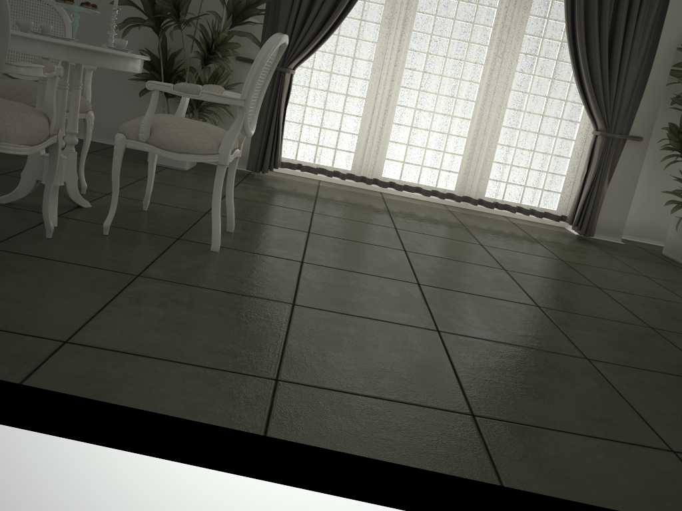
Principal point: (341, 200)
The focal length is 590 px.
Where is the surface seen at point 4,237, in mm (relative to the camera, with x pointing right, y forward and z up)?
(-1379, 2413, -156)

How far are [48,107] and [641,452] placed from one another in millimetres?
2352

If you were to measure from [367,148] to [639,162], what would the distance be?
96.2 inches

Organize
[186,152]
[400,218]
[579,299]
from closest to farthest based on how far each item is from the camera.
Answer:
[186,152], [579,299], [400,218]

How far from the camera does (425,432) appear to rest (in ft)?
5.21

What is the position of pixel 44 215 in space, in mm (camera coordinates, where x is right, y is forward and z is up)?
(-1243, 2468, -64)

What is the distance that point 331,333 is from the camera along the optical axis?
2.11 meters

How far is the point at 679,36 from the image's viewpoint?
5.07 meters

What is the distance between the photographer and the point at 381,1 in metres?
4.92

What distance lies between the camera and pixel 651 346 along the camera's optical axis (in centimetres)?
267

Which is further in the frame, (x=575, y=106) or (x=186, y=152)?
(x=575, y=106)

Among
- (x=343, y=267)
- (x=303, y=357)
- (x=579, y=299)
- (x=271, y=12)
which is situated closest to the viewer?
(x=303, y=357)

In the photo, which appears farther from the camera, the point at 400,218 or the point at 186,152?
the point at 400,218

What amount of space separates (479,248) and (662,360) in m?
1.58

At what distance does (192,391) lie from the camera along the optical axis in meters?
1.56

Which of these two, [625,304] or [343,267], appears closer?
[343,267]

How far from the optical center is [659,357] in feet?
8.34

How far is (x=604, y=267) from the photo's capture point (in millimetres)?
4173

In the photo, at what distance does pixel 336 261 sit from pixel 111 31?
1.60 metres

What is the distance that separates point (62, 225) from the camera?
272 cm

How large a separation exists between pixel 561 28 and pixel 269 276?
3.71 metres

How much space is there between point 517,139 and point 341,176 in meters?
1.59

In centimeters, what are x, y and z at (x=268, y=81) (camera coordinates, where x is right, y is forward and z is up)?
(-38, 305, 62)
